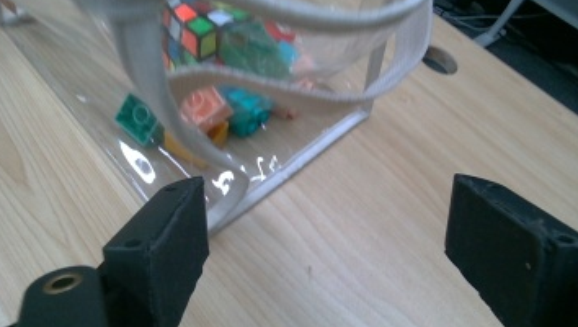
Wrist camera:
**Question:** How far into the scene is the orange brick at (204, 105), counting from the camera? Answer in m.
**Answer:** 0.230 m

**Question:** camera to the cube at (196, 25) distance pls
Answer in m.
**Answer:** 0.252 m

**Question:** What's the distance from my viewpoint to point (569, 94)? Answer in m.
**Answer:** 1.669 m

